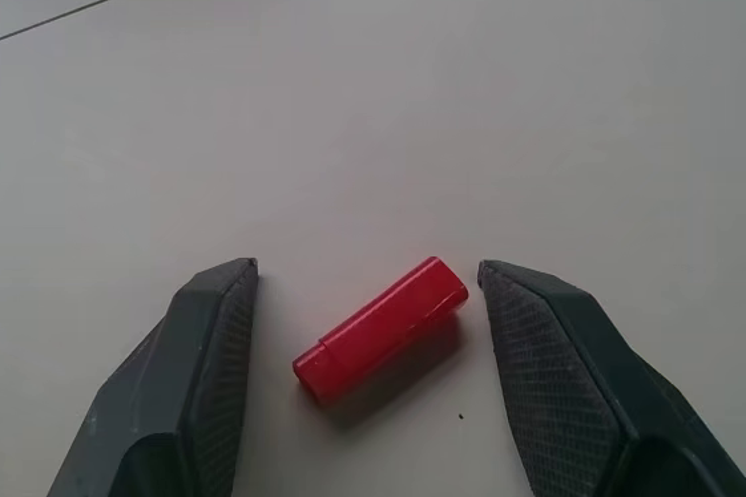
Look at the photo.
Tell me how long the small red cap is, end to end.
Answer:
0.032 meters
depth from camera for the small red cap
Answer:
0.089 meters
